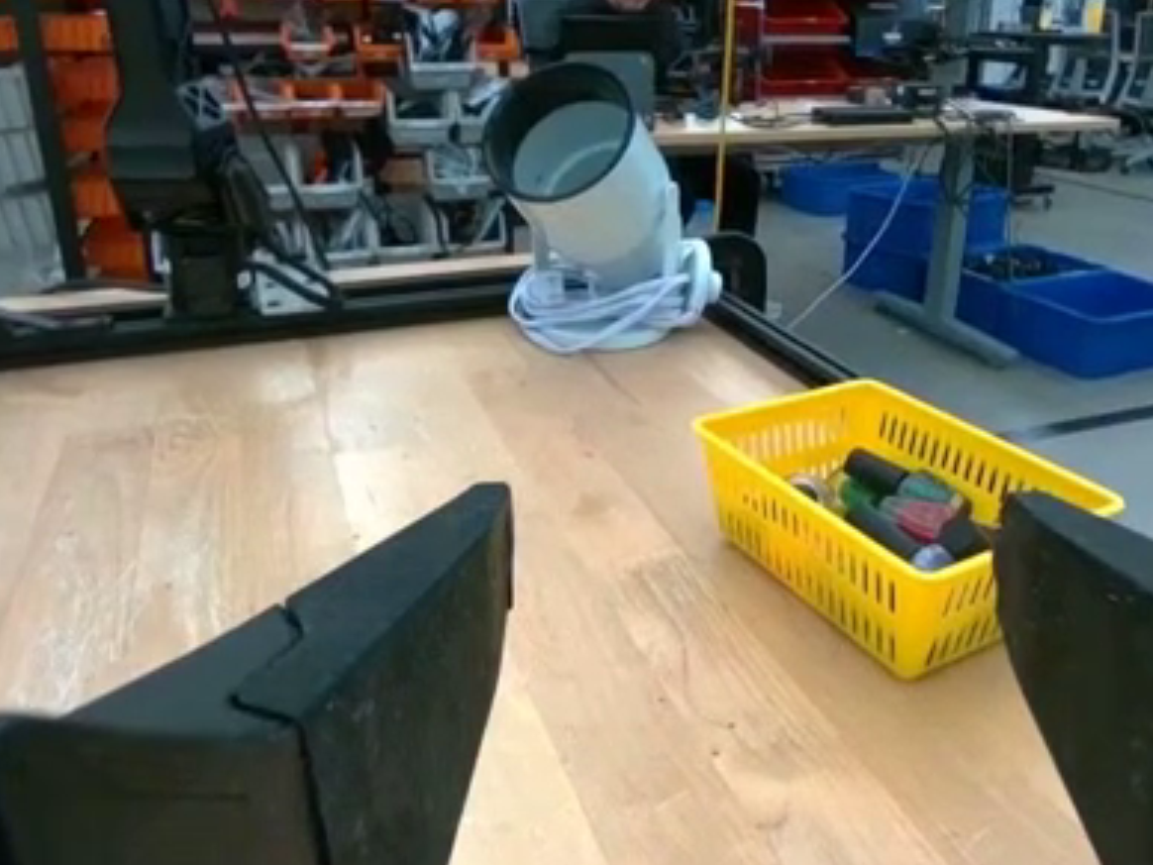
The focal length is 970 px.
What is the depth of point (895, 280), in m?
3.356
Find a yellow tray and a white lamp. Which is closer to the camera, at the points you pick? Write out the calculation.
Yellow tray: at (916, 616), depth ≈ 34.3 cm
White lamp: at (619, 283), depth ≈ 69.9 cm
Depths: 34.3 < 69.9
Closer: yellow tray
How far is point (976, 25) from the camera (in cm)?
501.0
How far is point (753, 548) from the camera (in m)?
0.426
